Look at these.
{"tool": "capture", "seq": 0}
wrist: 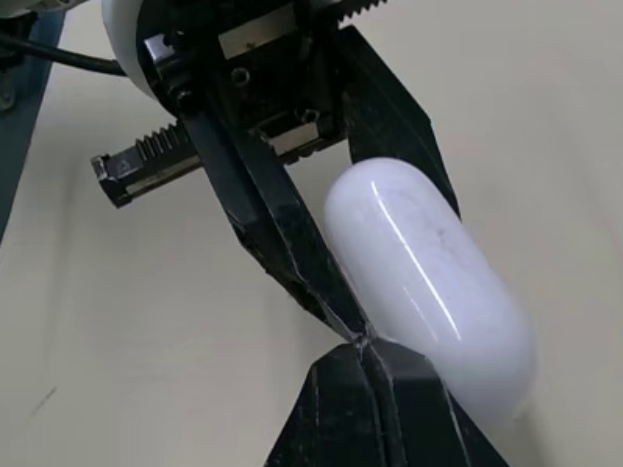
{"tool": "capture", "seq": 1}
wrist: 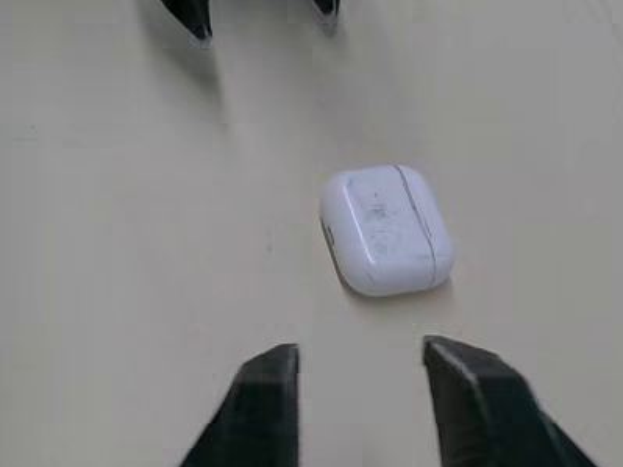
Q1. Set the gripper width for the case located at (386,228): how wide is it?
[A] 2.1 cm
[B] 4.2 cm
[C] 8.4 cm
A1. B

